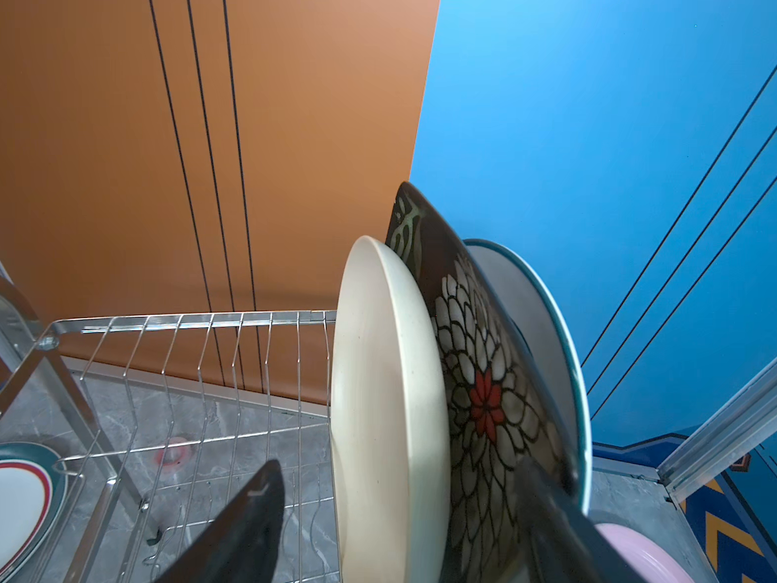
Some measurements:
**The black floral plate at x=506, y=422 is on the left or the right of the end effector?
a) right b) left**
a)

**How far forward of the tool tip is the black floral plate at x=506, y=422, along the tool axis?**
18 mm

